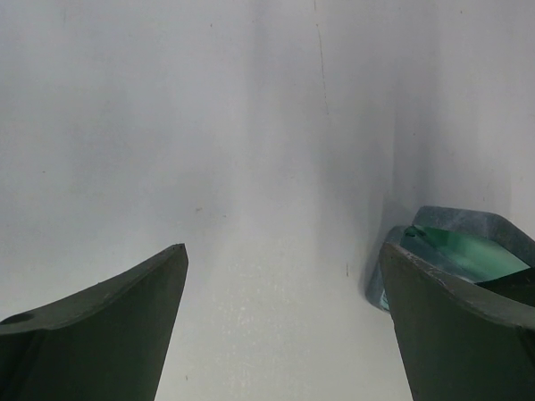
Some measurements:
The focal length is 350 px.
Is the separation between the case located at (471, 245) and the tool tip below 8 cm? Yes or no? no
